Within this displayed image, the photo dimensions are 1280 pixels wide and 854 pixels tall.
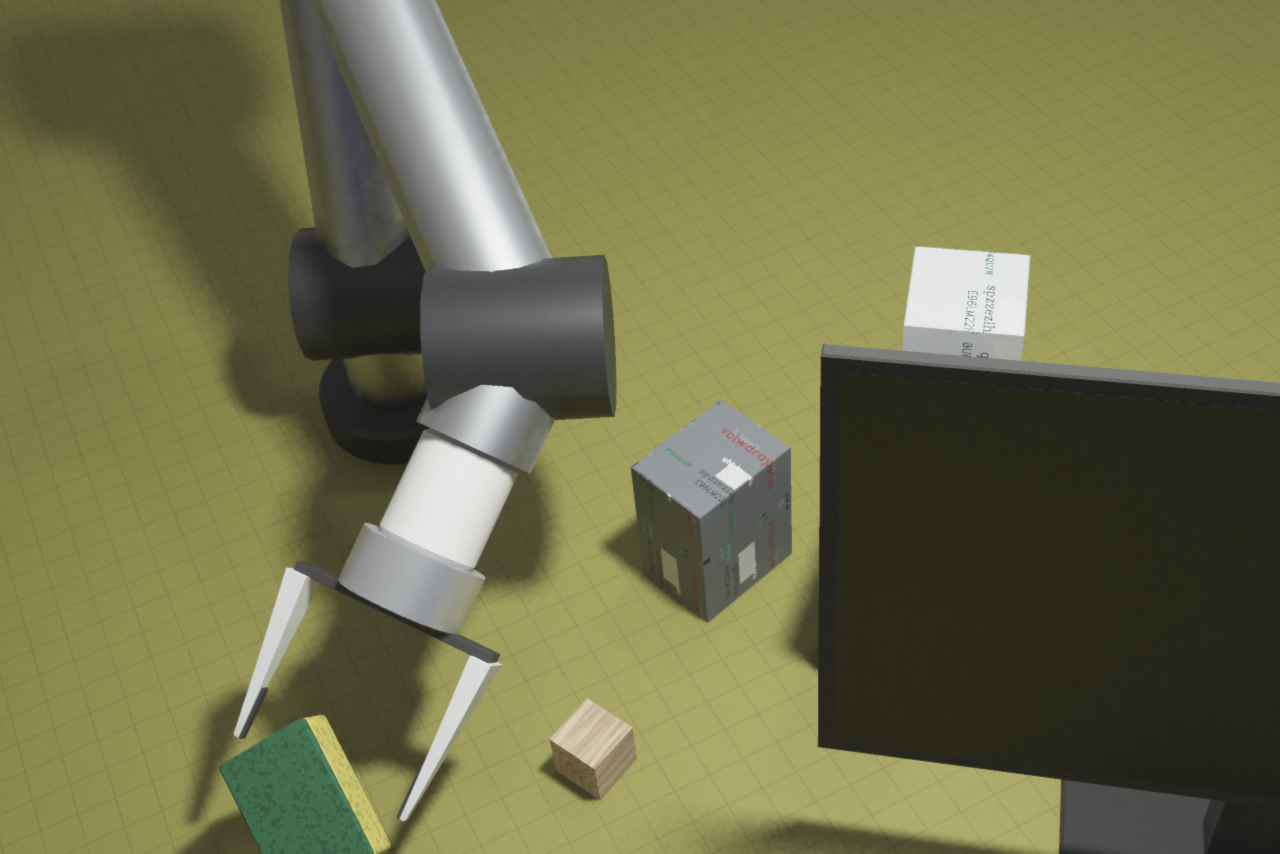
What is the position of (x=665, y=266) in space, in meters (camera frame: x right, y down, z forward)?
(0.022, -0.136, 1.363)

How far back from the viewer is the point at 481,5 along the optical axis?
5.472ft

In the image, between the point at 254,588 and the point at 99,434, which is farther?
the point at 99,434

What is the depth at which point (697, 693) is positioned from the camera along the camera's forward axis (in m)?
1.066

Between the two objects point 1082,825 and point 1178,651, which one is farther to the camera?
point 1082,825

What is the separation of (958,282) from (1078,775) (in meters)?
0.319

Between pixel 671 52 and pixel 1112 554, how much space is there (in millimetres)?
953

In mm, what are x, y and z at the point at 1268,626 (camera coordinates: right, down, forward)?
(301, 95, 768)

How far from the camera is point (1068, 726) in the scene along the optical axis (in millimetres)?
861

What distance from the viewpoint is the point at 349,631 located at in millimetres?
1123

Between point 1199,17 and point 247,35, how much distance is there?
954 millimetres

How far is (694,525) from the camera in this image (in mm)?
1034

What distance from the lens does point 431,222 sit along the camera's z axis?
3.137 feet

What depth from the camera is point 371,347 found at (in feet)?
3.804

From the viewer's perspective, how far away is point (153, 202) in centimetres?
148.0

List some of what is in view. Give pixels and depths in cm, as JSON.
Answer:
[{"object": "box", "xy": [714, 509], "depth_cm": 103.0}]

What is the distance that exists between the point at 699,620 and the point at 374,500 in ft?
0.891

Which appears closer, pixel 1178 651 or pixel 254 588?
pixel 1178 651
